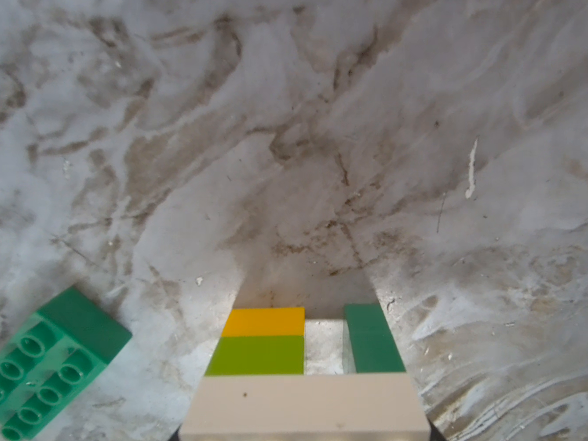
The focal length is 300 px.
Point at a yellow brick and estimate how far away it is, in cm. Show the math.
Pixel: (275, 321)
Opposite edges: (226, 323), (304, 321)
Span in pixels = sqrt((304 - 226)^2 + (323 - 321)^2) = 78 px
Actual span ≈ 3.0 cm
Depth = focal length * actual span / span in pixels = 300 * 3.0 / 78 = 11.5 cm
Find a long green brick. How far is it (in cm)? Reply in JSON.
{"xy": [70, 339], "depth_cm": 11.1}
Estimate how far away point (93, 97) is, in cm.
9.8
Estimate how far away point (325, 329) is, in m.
0.13
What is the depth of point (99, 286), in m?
0.12
